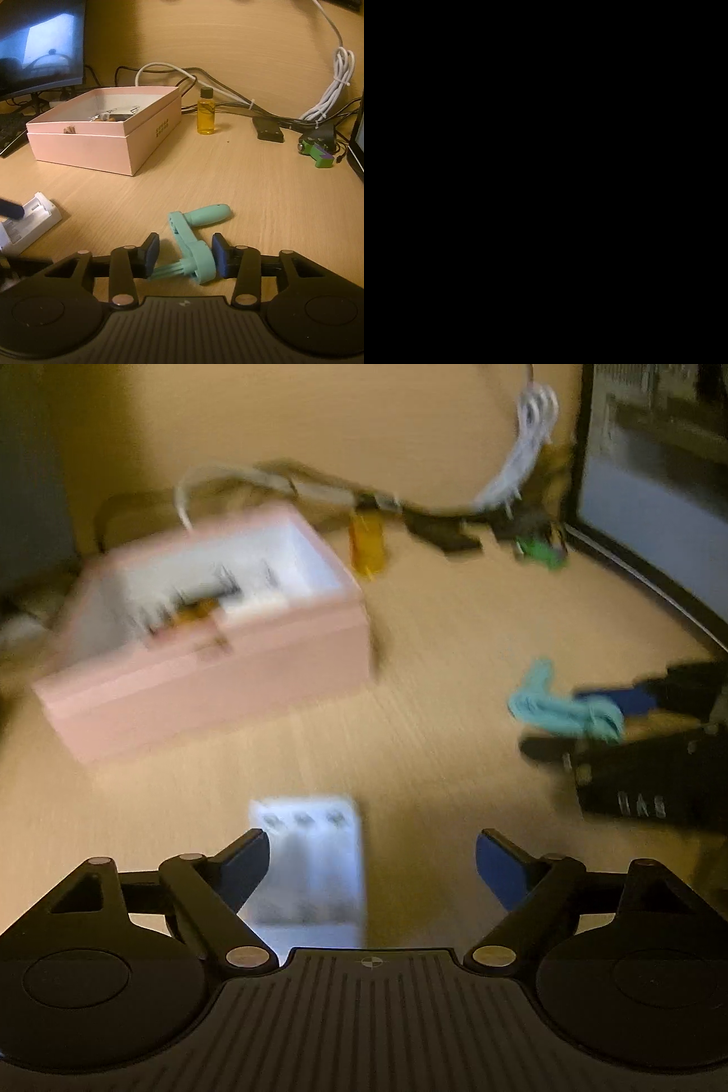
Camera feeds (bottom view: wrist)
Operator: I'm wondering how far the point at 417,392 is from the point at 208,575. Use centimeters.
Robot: Looks like 31.4 cm.
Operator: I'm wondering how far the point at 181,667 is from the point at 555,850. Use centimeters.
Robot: Looks like 21.3 cm.
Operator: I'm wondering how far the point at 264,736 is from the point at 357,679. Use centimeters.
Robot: Looks like 6.7 cm.
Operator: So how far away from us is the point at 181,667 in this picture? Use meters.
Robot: Maybe 0.208 m.
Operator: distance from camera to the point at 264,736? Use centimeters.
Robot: It's roughly 24.3 cm from the lens.
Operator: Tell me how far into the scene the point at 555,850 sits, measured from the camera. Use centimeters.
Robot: About 18.2 cm from the camera.
